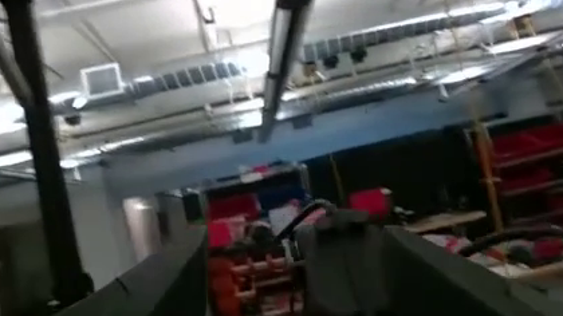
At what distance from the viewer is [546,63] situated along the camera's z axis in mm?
5377

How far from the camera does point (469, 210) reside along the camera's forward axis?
461.9 centimetres

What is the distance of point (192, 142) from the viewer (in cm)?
528.6

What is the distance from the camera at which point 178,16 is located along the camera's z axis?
3500mm

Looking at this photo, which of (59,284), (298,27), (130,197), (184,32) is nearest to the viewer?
(59,284)

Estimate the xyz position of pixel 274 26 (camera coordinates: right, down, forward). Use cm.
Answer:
(-4.5, -73.8, 243.7)

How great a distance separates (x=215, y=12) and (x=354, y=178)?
2351 millimetres

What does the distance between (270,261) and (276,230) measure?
0.545 ft

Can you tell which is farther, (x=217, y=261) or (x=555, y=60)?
(x=555, y=60)

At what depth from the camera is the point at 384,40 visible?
444.0 centimetres

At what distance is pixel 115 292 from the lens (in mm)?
67

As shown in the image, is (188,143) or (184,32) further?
(188,143)

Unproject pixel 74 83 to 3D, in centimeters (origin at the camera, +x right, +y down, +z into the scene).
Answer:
(-193.3, -69.4, 390.9)

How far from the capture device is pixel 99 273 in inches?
192.28

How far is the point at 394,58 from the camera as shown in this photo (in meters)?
5.13

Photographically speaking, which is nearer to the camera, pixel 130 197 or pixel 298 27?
pixel 298 27

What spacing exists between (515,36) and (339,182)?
8.411ft

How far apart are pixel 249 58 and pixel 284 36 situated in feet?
5.16

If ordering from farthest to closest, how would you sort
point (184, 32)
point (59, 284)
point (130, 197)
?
point (130, 197)
point (184, 32)
point (59, 284)

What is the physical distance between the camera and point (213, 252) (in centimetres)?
254.6

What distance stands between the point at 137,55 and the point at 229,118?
143.4 cm

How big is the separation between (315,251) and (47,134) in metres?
0.53

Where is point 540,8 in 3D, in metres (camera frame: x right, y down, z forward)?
(2.594, -1.498, 4.521)
